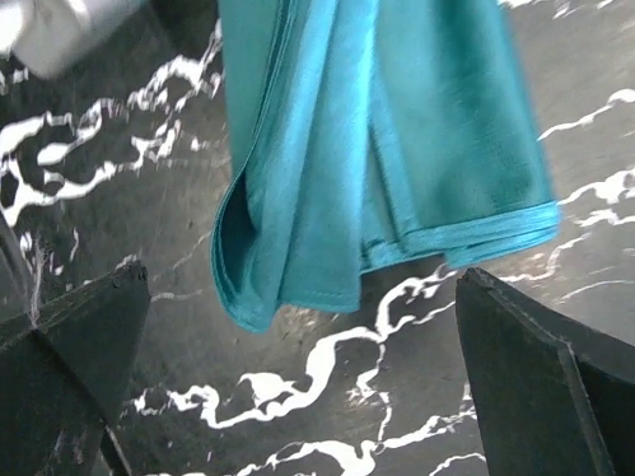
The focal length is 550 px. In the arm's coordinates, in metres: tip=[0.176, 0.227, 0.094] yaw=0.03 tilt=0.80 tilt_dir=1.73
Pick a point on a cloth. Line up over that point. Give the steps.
Cloth: at (391, 169)
Where the gripper would land: (323, 250)
Offset right in the image ≈ 0.025 m
Offset up in the image ≈ 0.029 m
Image right, in the arm's axes = (cos(yaw), sin(yaw)) = (cos(0.03), sin(0.03)) = (1.000, 0.030)
Image up, in the arm's axes = (-sin(yaw), cos(yaw)) = (-0.030, 1.000)
Move = offset right × image right + offset up × image up = 0.025 × (1.000, 0.030) + 0.029 × (-0.030, 1.000) = (0.024, 0.030) m
Target = tip + move = (0.176, 0.227) + (0.024, 0.030) = (0.200, 0.257) m
Length of the move = √(0.024² + 0.030²) = 0.038 m
Lined up before the move (within 0.02 m)? 0.038 ≥ 0.02, so no
